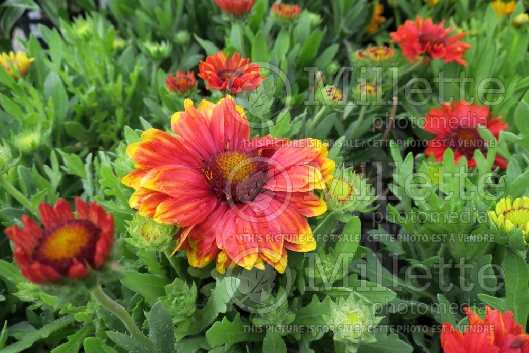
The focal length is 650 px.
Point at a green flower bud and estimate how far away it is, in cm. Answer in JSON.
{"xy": [353, 320], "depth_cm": 24.4}
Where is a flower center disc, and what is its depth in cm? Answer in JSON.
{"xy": [235, 174], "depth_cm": 27.6}
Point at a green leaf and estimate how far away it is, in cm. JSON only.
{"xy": [145, 284], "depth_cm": 27.1}
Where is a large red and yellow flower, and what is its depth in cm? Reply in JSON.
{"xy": [228, 187], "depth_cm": 27.3}
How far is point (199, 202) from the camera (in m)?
0.261
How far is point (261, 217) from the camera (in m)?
0.260
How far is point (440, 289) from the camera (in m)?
0.326
